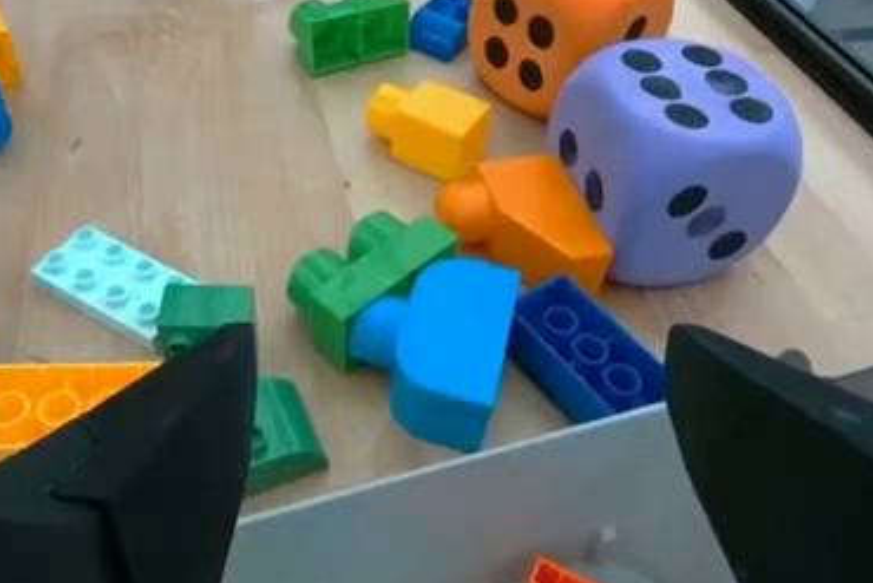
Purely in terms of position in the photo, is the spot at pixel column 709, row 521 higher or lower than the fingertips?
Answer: lower
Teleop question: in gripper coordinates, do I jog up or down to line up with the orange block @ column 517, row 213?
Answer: down
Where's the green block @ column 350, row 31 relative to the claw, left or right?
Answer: left
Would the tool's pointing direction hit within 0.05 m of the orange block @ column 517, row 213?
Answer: no
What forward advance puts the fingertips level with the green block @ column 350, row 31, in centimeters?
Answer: 34 cm
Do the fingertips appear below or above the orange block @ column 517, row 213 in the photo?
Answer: below
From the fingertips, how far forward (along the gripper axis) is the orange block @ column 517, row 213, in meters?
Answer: 0.20 m
